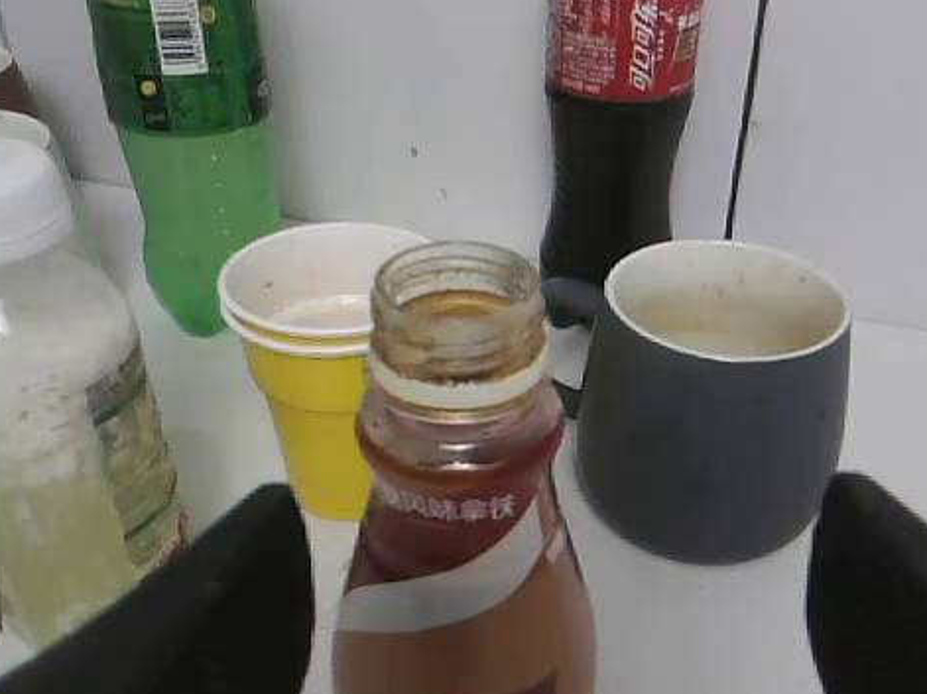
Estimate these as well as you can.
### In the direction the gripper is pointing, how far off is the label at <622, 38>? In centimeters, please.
26.6 cm.

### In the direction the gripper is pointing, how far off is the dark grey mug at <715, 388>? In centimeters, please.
14.7 cm.

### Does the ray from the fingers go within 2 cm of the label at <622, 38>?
no

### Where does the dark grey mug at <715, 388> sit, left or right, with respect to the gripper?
Right, as far as I can tell.

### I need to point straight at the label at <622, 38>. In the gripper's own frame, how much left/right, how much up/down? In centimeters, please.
Move the gripper 2.5 cm right and 3.4 cm up.

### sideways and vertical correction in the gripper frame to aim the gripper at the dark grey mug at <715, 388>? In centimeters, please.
Shift 4.5 cm right and 4.9 cm down.

